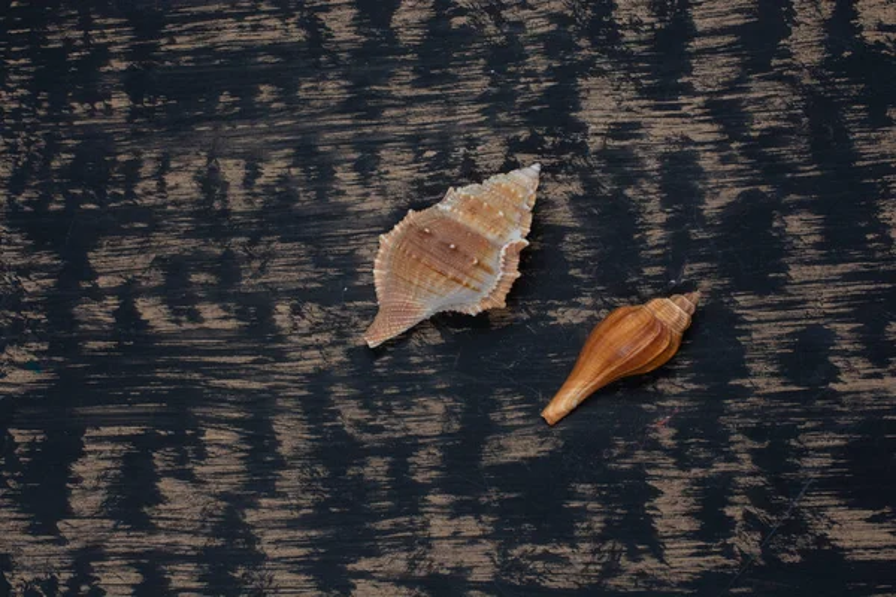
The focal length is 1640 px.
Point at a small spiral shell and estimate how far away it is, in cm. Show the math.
Pixel: (624, 348)
Opposite edges: (542, 412), (699, 293)
Size in the image = sqrt((699 - 542)^2 + (412 - 293)^2) = 197 px
True size ≈ 5.3 cm
Depth = focal length * true size / size in the image = 1640 * 5.3 / 197 = 44.1 cm
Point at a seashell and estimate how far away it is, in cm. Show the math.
Pixel: (453, 254)
Opposite edges: (365, 333), (539, 170)
Size in the image = sqrt((539 - 365)^2 + (333 - 170)^2) = 238 px
True size ≈ 6.4 cm
Depth = focal length * true size / size in the image = 1640 * 6.4 / 238 = 44.1 cm
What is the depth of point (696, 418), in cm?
44.2
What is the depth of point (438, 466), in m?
0.448
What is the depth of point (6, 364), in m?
0.460
